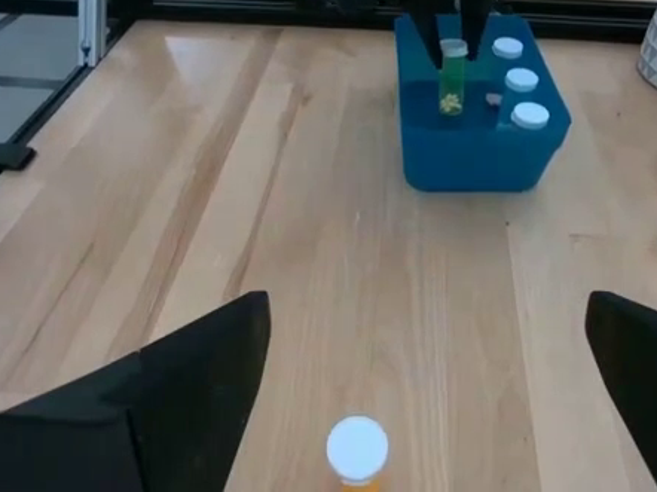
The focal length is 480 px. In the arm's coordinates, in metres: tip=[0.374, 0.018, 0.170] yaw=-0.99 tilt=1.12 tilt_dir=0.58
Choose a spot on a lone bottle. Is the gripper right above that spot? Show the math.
Lone bottle: at (355, 449)
Where the gripper would land: below the picture
Gap right in the picture ≈ -0.021 m
Gap up in the picture ≈ 0.009 m
Picture right, in the arm's axes = (cos(yaw), sin(yaw)) = (cos(-0.99), sin(-0.99)) = (0.549, -0.836)
Picture up, in the arm's axes = (-sin(yaw), cos(yaw)) = (0.836, 0.549)
Move = gap right × picture right + gap up × picture up = -0.021 × (0.549, -0.836) + 0.009 × (0.836, 0.549) = (-0.004, 0.022) m
Target = tip + move = (0.374, 0.018) + (-0.004, 0.022) = (0.370, 0.040) m
Distance to move = √((-0.004)² + 0.022²) = 0.022 m
Lined up (within 0.02 m)? 0.022 ≥ 0.02, so no
